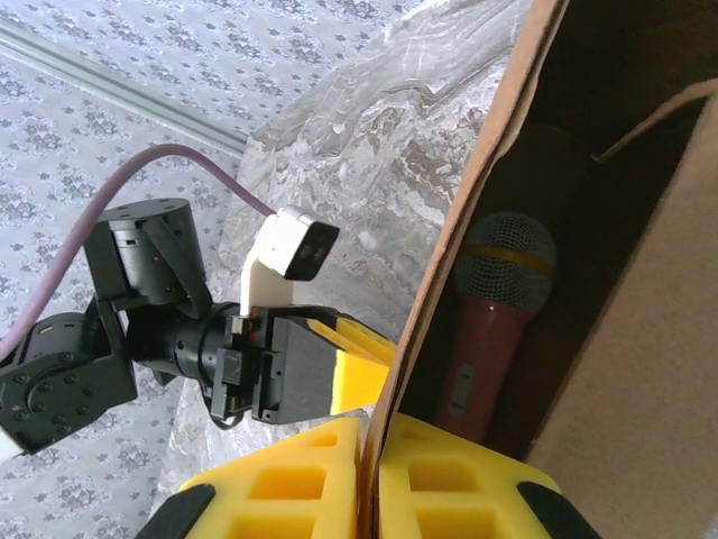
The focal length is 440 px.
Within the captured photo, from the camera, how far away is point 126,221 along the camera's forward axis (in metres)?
0.264

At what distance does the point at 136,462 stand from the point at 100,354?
1.775 feet

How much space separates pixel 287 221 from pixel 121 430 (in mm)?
627

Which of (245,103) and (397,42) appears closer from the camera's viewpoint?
(397,42)

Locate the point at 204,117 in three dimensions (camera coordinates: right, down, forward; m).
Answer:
(-0.284, -0.278, 0.794)

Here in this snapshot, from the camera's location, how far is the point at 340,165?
483 mm

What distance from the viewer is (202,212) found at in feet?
2.646

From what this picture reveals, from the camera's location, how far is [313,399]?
0.765 ft

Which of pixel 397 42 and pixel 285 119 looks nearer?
pixel 397 42

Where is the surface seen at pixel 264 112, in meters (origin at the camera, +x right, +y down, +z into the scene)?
(-0.165, -0.269, 0.748)

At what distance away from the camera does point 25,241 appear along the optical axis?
25.46 inches

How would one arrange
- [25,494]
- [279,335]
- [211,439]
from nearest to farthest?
[279,335], [211,439], [25,494]

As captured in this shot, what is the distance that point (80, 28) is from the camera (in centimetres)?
62.0

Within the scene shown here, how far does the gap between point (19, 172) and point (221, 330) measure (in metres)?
0.591

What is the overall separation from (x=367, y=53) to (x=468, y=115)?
0.748ft

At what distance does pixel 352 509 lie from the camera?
0.060 metres

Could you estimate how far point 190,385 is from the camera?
26.71 inches

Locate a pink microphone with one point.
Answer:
(494, 327)
